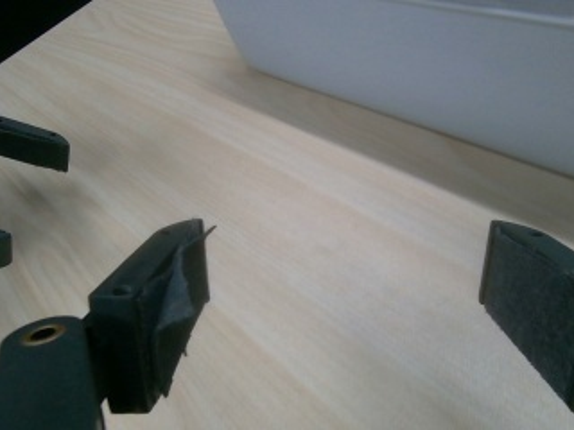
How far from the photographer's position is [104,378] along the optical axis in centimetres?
6.9

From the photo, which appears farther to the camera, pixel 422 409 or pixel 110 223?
pixel 110 223

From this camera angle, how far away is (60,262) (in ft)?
0.802

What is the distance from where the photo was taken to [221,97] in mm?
288

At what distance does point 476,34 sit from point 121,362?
16.0 centimetres

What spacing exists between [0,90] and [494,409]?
48.5cm

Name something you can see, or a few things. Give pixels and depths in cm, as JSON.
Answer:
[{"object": "box wall", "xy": [501, 88], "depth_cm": 15.9}]

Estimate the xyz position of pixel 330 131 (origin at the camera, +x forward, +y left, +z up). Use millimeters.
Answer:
(236, -27, 51)

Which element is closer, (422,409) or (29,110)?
(422,409)

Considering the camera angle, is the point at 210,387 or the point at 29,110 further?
the point at 29,110

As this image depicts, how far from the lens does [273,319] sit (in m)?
0.182

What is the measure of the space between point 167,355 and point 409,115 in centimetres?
18.7

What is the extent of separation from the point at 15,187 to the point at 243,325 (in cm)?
22.9

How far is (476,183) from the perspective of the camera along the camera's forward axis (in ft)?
0.616

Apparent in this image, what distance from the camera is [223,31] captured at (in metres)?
0.342

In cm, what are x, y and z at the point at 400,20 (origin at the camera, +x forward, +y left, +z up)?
(16.5, -4.9, 8.4)

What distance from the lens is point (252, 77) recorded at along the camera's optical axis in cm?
29.1

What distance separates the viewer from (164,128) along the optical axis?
28.8 centimetres
